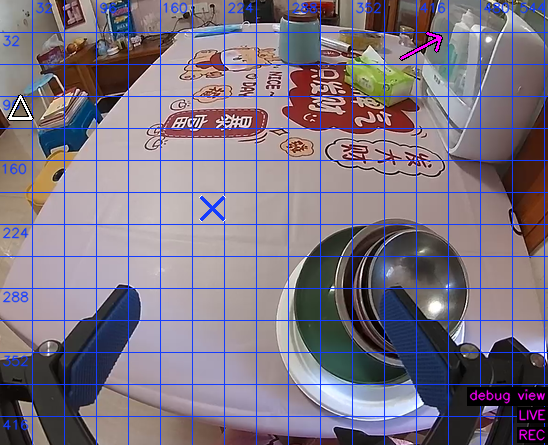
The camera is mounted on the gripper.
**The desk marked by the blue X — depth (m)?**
0.40m

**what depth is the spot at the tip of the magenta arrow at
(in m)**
0.42m

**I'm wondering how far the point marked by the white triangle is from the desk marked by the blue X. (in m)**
3.82m

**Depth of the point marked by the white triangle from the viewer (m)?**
2.28m

